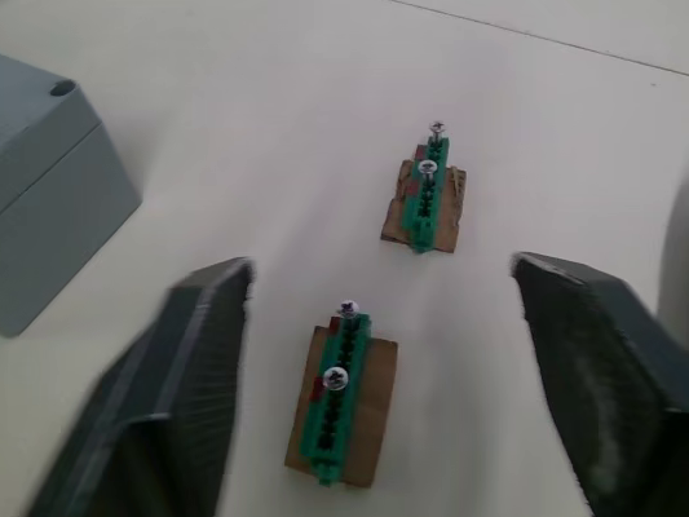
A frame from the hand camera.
### Estimate the distance that separates the small green strip at column 339, row 403 and the spot at pixel column 39, row 92. I need it in cm. No need to be exact. Leave out the unit.
12

### How far off is the small green strip at column 339, row 403 from whoever took this picture? I need it in cm. No need to be exact. Leave out the unit.
13

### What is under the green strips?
Pieces of brown cardboard

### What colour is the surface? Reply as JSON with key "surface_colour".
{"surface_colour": "white"}

### Looking at this photo, would you say the spot at pixel column 458, row 478 is nearer to the camera than the spot at pixel column 437, row 129?
yes

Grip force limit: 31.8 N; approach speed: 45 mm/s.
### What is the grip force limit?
31.8 N

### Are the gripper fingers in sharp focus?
No, the dark fingers at the edges look blurry.

